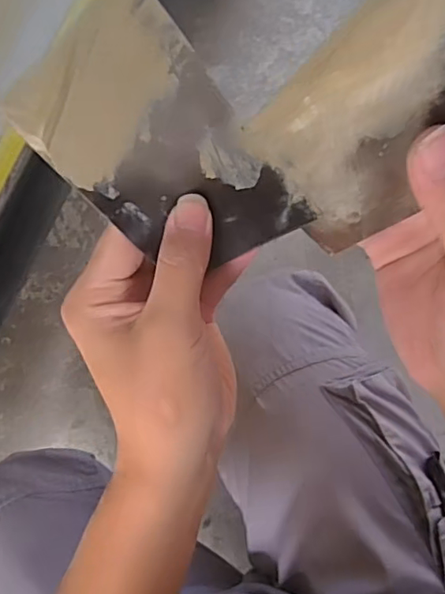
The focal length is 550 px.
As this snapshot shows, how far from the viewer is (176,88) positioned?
234 mm

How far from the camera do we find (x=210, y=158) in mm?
248

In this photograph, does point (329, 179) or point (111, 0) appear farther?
point (329, 179)

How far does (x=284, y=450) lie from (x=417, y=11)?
0.354 metres

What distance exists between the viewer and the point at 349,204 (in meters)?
0.246

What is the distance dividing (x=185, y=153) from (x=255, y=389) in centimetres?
25.9

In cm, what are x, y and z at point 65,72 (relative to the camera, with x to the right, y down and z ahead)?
(-6.1, -8.7, 22.0)

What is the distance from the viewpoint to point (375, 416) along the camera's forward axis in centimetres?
43.9

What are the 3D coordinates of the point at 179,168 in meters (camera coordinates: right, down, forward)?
(-0.019, -0.056, 0.246)

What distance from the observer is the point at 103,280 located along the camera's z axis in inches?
9.88

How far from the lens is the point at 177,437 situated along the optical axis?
0.241 metres

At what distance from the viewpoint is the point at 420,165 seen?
19.0cm

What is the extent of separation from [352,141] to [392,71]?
0.035 m

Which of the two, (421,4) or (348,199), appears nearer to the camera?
(421,4)

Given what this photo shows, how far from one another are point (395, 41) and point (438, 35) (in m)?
0.013

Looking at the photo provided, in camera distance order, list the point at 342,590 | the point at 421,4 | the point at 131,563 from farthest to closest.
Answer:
1. the point at 342,590
2. the point at 131,563
3. the point at 421,4

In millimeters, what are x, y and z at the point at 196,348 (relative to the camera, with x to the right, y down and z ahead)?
(-11, 23, 237)

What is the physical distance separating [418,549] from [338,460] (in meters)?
0.094

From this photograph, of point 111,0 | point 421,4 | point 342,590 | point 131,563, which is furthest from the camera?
point 342,590

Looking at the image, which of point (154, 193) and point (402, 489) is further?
point (402, 489)

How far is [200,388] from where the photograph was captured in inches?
9.39

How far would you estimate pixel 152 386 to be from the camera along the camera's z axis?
236 millimetres

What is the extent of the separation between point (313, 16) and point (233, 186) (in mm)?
827
